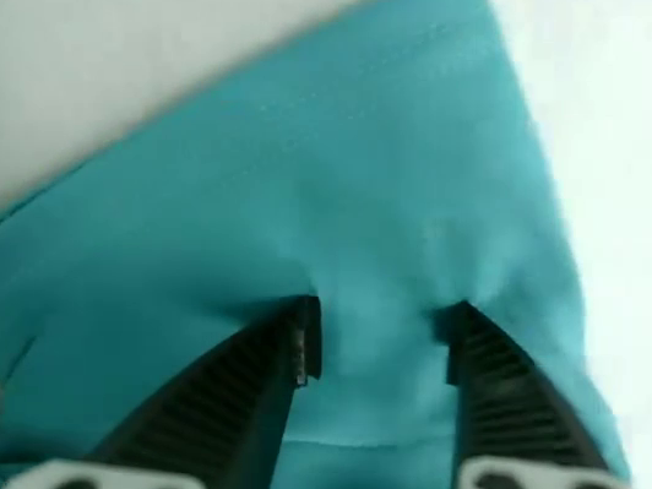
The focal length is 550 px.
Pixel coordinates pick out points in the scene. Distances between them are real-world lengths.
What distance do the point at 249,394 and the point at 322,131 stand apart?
56 mm

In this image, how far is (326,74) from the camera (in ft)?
0.37

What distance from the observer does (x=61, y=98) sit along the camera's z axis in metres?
0.12

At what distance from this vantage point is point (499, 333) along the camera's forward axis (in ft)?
0.37

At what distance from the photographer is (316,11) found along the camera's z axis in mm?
107

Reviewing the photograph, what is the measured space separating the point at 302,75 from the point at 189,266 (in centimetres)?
5.2

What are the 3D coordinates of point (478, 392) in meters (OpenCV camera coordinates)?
(0.027, 0.026, 0.098)

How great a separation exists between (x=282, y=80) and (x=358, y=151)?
2.2 cm

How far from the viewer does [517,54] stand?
10.9 centimetres

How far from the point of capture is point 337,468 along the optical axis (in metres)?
0.15

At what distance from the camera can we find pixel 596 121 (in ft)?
0.37

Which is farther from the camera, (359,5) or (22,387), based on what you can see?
(22,387)

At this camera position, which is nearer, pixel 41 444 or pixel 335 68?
pixel 335 68

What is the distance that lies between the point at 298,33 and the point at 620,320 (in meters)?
0.10

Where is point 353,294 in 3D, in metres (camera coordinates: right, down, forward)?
(0.007, 0.012, 0.131)

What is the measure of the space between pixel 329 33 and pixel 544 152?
5.2 cm

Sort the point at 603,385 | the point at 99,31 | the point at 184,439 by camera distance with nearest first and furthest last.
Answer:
the point at 184,439 < the point at 99,31 < the point at 603,385

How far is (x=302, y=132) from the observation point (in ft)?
0.39

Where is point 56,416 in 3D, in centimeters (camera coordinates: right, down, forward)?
(-6.9, 4.4, 14.6)

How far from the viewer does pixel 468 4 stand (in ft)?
0.35

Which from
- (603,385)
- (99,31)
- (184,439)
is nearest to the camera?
(184,439)

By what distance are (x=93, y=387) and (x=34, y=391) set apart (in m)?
0.01

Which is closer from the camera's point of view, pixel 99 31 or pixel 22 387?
pixel 99 31
